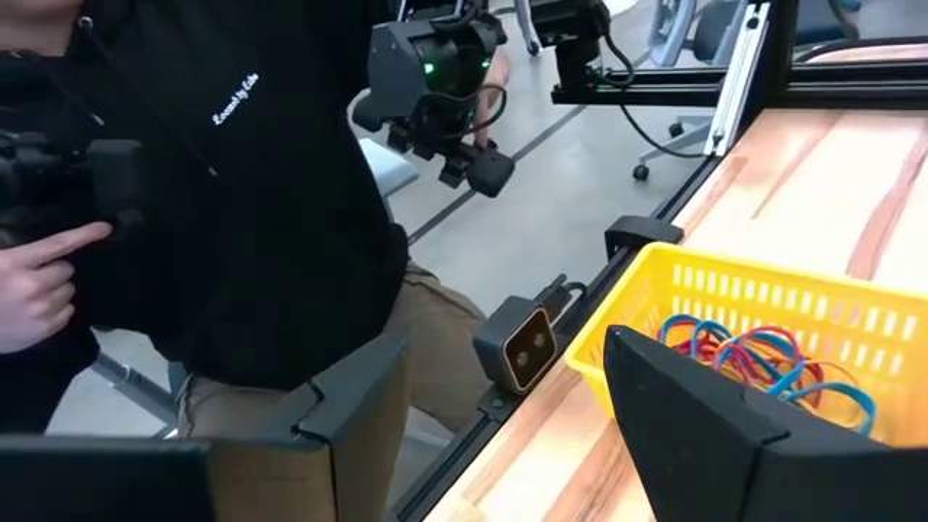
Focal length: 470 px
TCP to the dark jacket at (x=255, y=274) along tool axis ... 315 mm
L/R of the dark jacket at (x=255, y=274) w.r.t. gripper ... left
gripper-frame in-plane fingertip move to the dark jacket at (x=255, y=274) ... left 209 mm / down 111 mm
